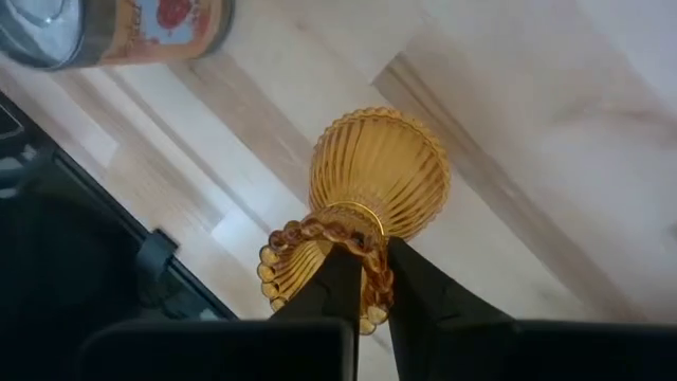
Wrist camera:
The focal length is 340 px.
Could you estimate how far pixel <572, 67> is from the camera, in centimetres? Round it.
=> 15 centimetres
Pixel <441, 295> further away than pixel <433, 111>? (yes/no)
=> no
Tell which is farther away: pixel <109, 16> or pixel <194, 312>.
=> pixel <194, 312>
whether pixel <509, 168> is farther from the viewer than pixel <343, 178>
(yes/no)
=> yes
